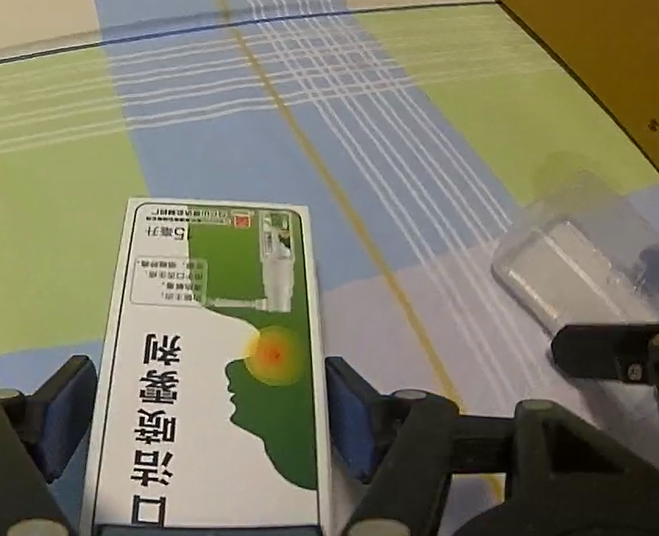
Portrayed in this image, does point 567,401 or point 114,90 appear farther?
point 114,90

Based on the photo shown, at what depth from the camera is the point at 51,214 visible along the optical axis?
0.20 metres

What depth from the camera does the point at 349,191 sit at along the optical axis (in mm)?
231

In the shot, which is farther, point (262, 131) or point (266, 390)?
point (262, 131)

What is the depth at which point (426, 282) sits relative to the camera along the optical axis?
0.689ft

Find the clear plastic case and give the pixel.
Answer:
(581, 261)

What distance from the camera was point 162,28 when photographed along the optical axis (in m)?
0.28

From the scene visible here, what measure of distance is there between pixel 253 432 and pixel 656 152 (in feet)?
0.88

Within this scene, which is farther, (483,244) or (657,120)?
(657,120)

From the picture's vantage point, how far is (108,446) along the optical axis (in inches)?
4.57

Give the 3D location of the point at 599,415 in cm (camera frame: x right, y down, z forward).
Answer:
(9.8, 5.2, 18.9)

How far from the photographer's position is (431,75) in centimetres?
29.4

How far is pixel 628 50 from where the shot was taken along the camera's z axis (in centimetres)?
27.5

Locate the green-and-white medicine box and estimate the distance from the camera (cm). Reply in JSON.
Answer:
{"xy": [209, 355], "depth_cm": 13.6}

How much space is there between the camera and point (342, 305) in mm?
197

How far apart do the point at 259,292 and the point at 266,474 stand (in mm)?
49

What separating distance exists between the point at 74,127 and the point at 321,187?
10.8 centimetres

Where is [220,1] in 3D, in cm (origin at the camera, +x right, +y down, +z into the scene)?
(-5.7, -15.0, 30.3)

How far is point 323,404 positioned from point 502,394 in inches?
3.21
